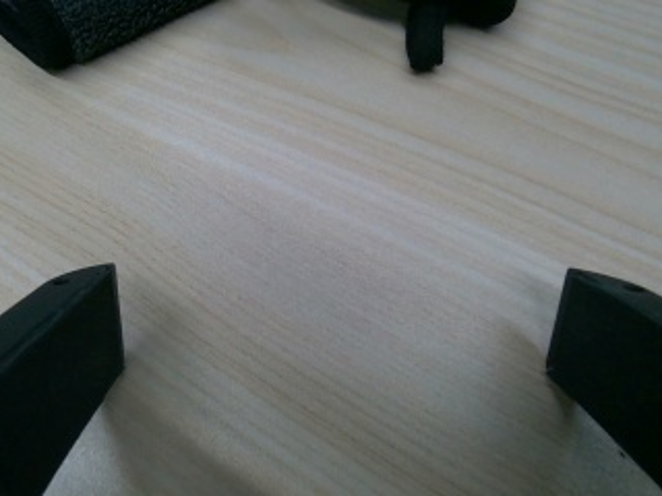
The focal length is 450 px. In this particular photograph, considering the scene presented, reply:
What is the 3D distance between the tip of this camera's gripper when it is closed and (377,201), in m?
0.02

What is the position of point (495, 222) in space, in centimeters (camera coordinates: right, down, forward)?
(4.1, -0.7, 11.7)

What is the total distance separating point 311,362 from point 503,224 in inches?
2.37

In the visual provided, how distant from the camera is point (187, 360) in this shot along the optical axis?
0.304ft

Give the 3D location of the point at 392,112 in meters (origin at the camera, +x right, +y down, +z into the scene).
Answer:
(0.017, -0.039, 0.132)

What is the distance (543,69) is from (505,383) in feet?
0.33

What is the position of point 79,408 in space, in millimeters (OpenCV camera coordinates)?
(-38, 24, 65)

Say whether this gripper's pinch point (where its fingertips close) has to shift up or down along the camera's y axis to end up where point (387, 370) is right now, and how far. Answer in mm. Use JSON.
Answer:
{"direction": "down", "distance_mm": 19}

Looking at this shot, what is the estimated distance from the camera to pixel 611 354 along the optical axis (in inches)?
2.87

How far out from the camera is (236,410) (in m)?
0.09

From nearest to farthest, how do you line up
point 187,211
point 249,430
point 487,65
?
point 249,430
point 187,211
point 487,65

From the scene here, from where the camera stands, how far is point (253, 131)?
12.5 centimetres

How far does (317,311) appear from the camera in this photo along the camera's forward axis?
101mm

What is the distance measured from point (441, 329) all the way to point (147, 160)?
8.6 cm

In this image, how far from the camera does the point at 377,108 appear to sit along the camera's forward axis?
0.13 metres

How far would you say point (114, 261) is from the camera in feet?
0.34

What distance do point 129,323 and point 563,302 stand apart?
8.7 centimetres

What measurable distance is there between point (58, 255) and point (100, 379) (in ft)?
0.15

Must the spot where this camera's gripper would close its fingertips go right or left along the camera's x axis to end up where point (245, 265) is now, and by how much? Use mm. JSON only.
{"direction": "left", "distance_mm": 19}

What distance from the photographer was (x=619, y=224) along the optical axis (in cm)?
12.0

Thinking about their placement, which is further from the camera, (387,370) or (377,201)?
(377,201)

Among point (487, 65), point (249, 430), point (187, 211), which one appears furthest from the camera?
point (487, 65)

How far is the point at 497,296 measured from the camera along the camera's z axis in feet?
0.35

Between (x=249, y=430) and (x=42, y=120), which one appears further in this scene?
(x=42, y=120)

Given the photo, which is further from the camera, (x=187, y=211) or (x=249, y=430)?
(x=187, y=211)

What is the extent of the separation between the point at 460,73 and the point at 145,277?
0.11 metres

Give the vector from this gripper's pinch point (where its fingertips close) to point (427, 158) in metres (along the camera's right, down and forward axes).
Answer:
(0.028, -0.031, 0.012)
